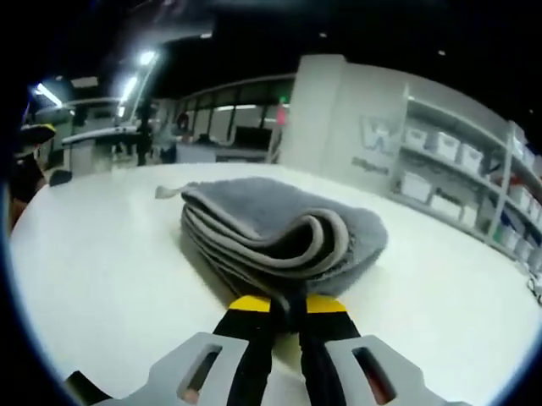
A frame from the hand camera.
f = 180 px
Between the spot at pixel column 364, row 119 and the spot at pixel column 408, row 141, which is at greater depth? Tell me briefly.
Farther: the spot at pixel column 364, row 119
distance camera the spot at pixel column 296, row 58
Answer in a sentence.
The spot at pixel column 296, row 58 sits about 2.54 metres away.
The spot at pixel column 277, row 77 nearer to the lens than the spot at pixel column 290, row 297? Reply YES or NO.
NO
What's the camera's distance to the spot at pixel column 206, row 326? Tell me briefly.
Roughly 0.10 metres from the viewpoint.
depth from camera for the spot at pixel column 212, row 154
Answer in a sentence.
It's 2.05 metres away.
